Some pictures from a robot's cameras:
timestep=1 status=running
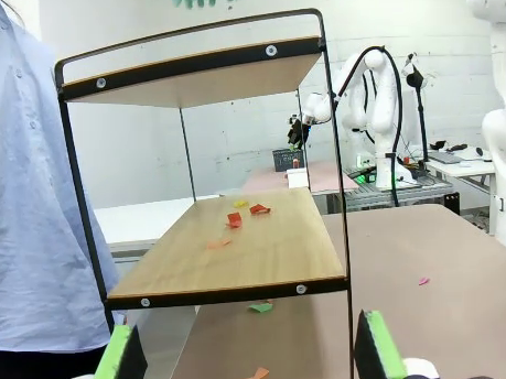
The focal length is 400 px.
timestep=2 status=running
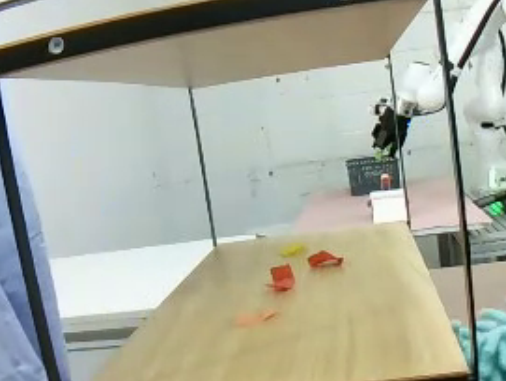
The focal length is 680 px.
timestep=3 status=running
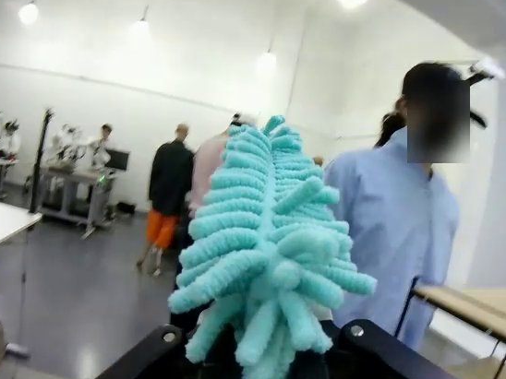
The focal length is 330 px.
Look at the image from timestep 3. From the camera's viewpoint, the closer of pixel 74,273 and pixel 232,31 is pixel 74,273.
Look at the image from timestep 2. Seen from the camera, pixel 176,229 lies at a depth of 3.7 meters.
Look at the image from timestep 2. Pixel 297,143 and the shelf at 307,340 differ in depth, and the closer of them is the shelf at 307,340.
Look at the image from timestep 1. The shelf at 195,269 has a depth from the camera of 0.4 meters.
